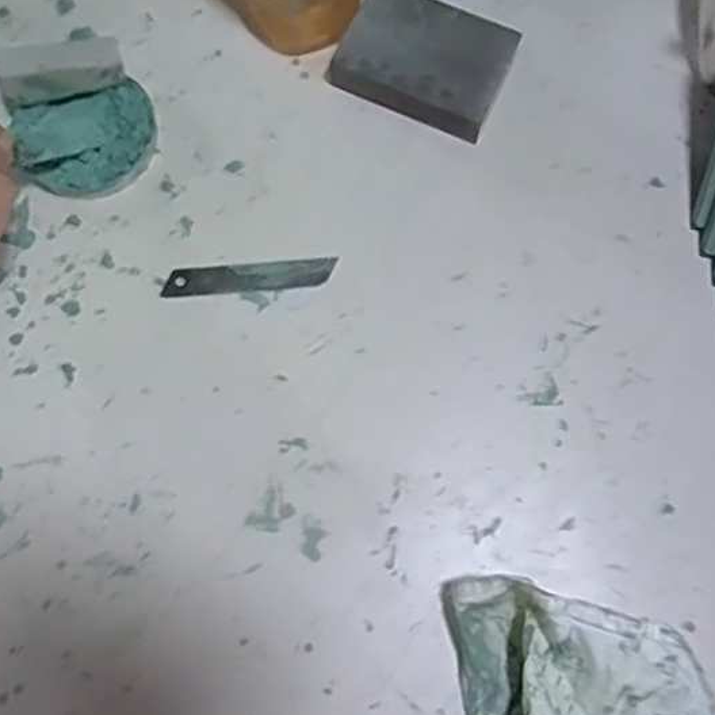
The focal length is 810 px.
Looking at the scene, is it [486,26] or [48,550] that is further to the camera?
[486,26]

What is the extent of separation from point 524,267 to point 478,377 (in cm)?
7.2

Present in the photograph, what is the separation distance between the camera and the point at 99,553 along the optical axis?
0.438 meters

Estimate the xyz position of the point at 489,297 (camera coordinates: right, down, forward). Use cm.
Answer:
(7.7, -3.5, 47.2)

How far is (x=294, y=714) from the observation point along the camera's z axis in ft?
1.360

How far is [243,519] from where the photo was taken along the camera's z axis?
44.3 cm

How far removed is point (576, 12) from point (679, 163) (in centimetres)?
12.4

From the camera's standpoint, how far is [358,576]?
43.2 centimetres

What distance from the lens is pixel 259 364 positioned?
464 millimetres

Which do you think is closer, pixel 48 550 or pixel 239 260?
pixel 48 550

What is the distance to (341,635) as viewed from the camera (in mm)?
424

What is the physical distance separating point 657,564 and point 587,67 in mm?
309

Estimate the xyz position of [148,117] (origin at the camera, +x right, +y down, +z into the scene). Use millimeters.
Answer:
(-127, -146, 492)

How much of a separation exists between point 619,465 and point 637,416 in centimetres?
3.0

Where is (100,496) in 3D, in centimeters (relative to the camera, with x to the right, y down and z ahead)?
(-14.0, 7.6, 44.6)

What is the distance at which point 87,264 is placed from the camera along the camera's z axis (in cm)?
48.4

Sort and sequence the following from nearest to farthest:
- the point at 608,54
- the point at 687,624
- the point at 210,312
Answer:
1. the point at 687,624
2. the point at 210,312
3. the point at 608,54

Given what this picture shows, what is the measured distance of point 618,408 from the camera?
0.456m

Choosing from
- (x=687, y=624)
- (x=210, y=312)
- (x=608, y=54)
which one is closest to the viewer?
(x=687, y=624)

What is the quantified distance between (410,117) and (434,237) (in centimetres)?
7.7

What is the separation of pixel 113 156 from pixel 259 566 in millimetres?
255

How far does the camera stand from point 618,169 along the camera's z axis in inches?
19.50

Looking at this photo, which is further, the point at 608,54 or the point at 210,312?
the point at 608,54
